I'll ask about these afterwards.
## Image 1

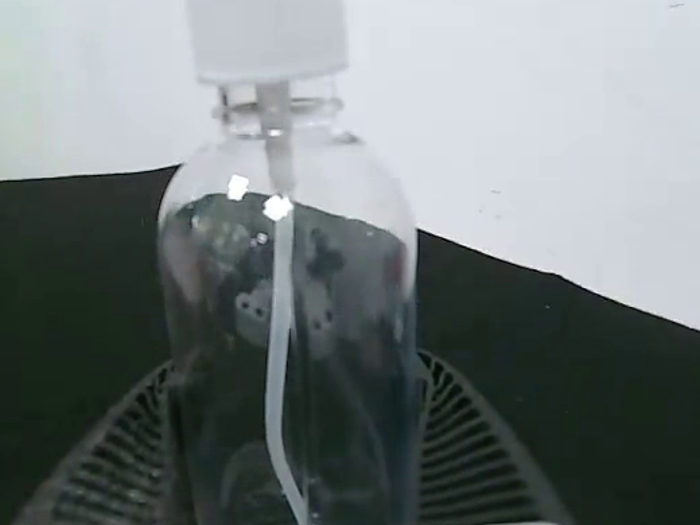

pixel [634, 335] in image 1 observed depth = 27.9 cm
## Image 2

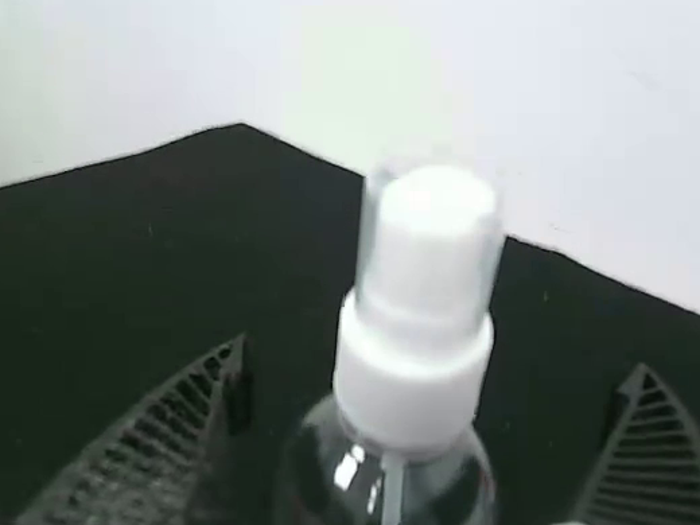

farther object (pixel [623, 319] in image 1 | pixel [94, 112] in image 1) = pixel [94, 112] in image 1
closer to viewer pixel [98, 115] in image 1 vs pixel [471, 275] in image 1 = pixel [471, 275] in image 1
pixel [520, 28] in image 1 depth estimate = 33.7 cm
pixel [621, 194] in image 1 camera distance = 32.4 cm
